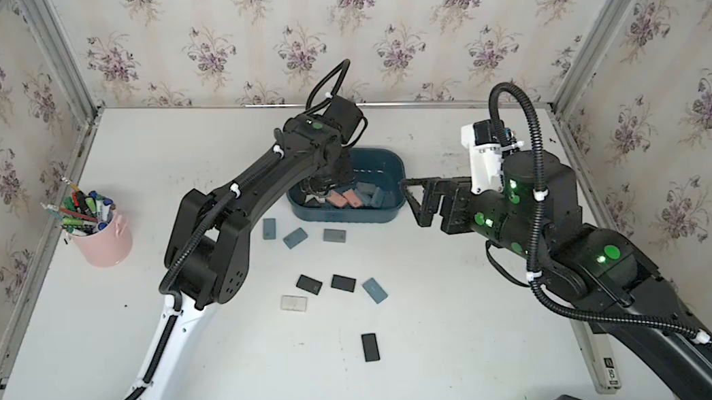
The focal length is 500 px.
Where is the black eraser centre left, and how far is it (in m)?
(305, 282), 0.927 m
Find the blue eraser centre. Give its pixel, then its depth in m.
(378, 294), 0.911 m
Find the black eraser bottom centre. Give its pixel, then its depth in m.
(370, 347), 0.851 m
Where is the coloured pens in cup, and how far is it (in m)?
(82, 213), 0.906 m
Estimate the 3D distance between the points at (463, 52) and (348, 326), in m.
0.680
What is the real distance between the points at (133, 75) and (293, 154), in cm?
65.1
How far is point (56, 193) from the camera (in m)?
1.101
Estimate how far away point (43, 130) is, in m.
1.080
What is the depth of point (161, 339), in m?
0.618
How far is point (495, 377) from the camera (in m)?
0.825
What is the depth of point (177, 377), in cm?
62.6
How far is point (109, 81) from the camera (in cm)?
119.0
